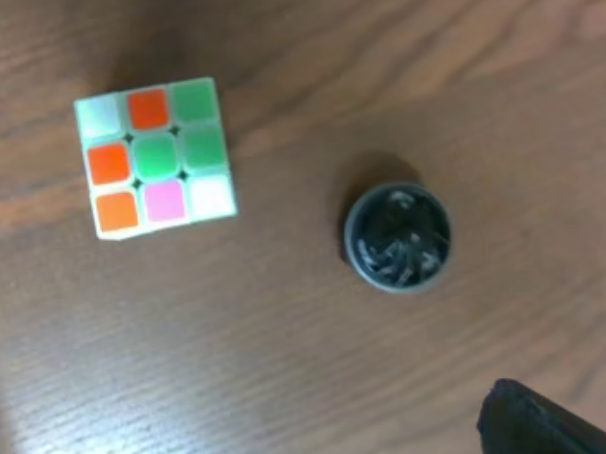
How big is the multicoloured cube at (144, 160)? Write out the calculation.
Actual size: about 5.5 cm
Endpoints: (87, 171), (224, 147)
Apparent size = sqrt((224 - 87)^2 + (171 - 147)^2) = 139 px
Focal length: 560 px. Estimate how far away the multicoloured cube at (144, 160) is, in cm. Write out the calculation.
Depth = focal length * actual size / apparent size = 560 * 5.5 / 139 = 22.2 cm
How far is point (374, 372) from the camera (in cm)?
28.2
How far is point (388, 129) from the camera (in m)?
0.29
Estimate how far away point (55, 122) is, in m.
0.27
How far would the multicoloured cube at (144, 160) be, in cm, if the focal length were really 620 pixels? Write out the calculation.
Depth = focal length * actual size / apparent size = 620 * 5.5 / 139 = 24.5 cm
